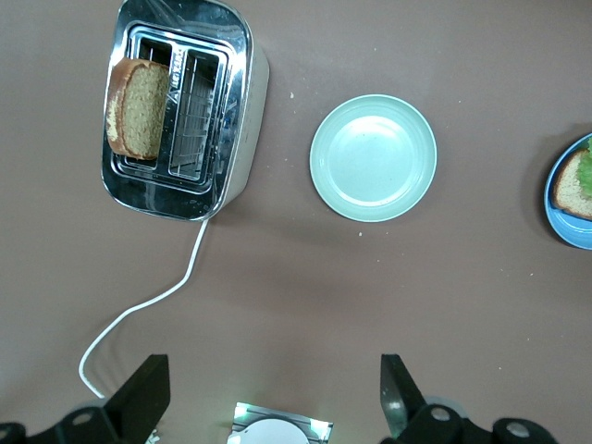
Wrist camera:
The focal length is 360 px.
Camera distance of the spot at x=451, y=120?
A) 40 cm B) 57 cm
B
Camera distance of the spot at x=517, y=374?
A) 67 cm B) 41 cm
A
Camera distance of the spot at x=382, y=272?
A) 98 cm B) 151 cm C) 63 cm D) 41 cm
C
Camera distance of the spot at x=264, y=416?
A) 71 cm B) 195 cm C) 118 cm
A
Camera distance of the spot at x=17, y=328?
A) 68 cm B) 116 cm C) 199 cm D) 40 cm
A
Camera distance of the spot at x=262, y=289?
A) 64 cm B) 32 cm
A
